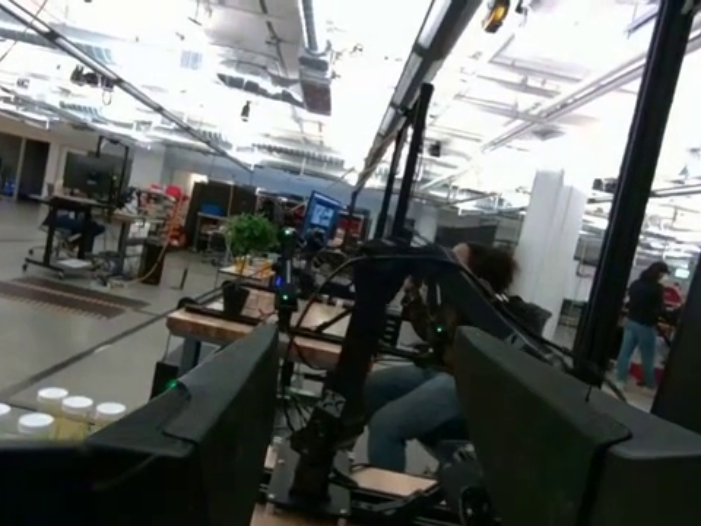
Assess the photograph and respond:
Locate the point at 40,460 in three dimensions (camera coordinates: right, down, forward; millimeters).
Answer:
(-22, 14, 33)

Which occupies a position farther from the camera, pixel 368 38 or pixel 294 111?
pixel 294 111

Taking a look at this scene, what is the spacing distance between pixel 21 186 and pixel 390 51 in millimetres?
4230

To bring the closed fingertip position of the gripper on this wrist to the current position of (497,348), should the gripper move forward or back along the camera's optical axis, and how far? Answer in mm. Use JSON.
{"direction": "back", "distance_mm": 19}

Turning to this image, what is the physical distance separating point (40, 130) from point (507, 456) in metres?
6.238

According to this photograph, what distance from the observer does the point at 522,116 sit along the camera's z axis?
14.904 feet

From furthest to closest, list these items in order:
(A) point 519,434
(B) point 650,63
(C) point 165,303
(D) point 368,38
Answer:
(C) point 165,303
(D) point 368,38
(B) point 650,63
(A) point 519,434

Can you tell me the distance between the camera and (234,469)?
0.069m

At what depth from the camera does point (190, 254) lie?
5393 millimetres

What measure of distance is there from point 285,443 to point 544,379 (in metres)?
0.819

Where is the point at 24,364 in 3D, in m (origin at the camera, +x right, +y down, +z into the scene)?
(-1.994, 0.621, 2.779)

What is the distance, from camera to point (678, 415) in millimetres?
2690

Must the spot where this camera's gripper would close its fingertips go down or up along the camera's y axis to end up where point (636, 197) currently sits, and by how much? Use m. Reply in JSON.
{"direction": "up", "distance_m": 0.109}

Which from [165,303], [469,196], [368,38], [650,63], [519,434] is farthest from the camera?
[469,196]

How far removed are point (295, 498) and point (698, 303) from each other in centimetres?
299.5

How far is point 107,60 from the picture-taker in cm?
493.2

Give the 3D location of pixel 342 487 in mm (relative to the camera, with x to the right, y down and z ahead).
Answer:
(-13, 346, 725)

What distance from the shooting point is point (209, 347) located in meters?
1.849

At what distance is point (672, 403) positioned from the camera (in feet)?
9.094

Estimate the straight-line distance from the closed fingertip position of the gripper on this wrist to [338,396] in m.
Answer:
0.594

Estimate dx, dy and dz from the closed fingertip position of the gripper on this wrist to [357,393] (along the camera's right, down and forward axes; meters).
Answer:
(0.003, 0.168, 0.569)

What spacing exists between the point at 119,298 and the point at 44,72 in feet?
8.637

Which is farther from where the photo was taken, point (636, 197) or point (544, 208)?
point (544, 208)

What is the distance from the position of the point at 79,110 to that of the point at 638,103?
573.3 cm

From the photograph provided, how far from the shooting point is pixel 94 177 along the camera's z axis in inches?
194.48

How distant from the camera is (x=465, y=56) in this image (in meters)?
3.724
